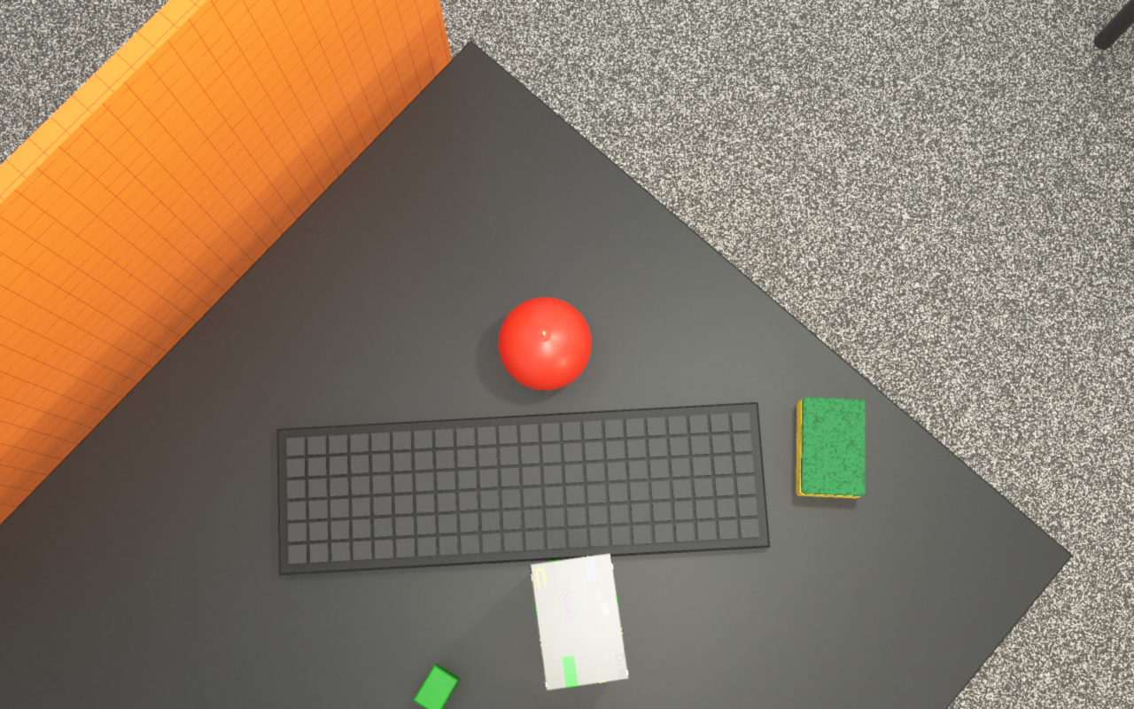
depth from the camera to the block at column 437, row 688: 43.5 in.
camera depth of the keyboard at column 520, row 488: 45.1 in.
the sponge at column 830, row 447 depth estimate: 44.7 in.
